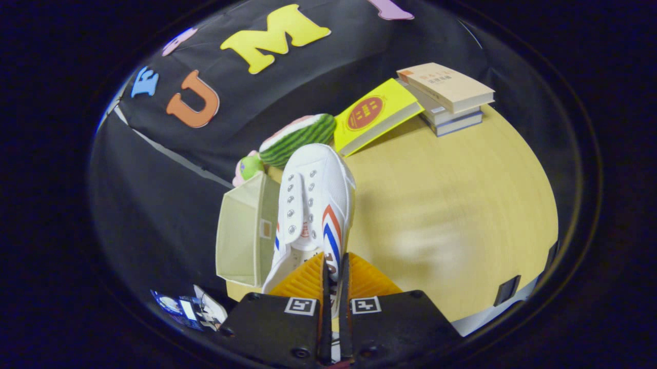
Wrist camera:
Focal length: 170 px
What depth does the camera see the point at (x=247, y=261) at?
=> Looks like 23.9 cm.
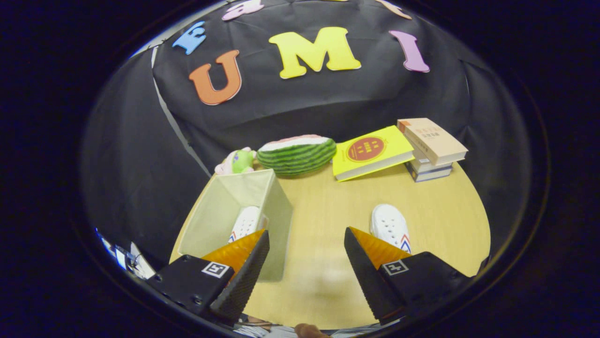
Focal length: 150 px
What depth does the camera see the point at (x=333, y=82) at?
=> Looks like 54.0 cm.
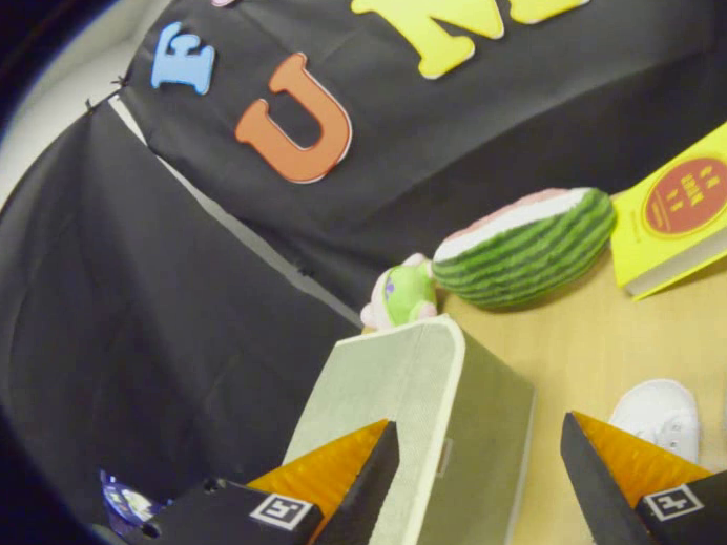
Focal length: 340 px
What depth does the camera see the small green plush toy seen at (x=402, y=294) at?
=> Looks like 58.2 cm.
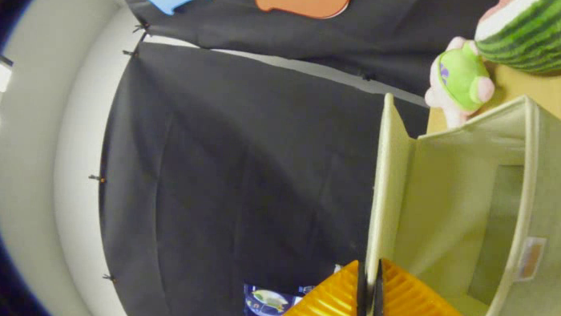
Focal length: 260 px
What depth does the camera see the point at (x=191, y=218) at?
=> Looks like 96.5 cm.
